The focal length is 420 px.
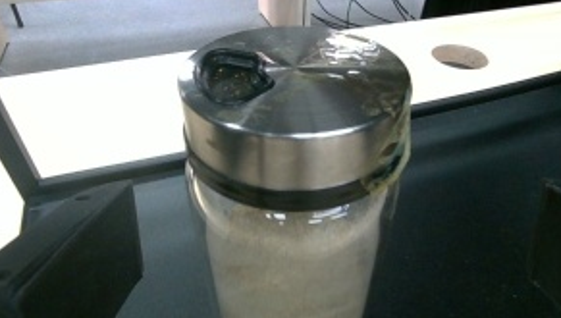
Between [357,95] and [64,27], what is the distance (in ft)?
8.306

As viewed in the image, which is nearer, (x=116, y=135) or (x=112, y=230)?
(x=112, y=230)

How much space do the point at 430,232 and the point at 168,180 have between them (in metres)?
0.149

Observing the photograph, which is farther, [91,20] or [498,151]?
[91,20]

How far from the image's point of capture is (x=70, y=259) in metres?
0.066

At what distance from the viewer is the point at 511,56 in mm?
392

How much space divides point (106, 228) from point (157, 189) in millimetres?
169

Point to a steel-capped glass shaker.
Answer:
(297, 212)

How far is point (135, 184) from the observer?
24.4 centimetres

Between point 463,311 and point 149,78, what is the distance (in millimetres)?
305

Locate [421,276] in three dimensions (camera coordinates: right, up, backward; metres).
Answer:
(0.066, -0.055, -0.193)

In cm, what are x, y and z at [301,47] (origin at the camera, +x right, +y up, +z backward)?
(0.6, 3.3, -12.2)

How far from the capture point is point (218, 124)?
9.3 centimetres

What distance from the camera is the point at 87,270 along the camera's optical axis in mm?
70

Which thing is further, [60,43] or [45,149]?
[60,43]

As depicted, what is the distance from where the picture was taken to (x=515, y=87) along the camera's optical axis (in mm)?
317

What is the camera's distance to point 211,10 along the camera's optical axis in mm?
2451

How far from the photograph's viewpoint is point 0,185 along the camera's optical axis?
261 mm
